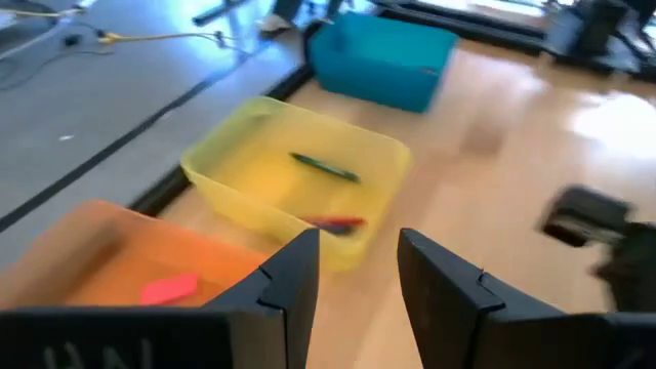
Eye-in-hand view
Would you need to subtract from the orange bin @ x=110, y=249's x-coordinate to reach the centre's x? no
Does moving the orange bin @ x=110, y=249 to the image centre require increasing its x-coordinate? yes
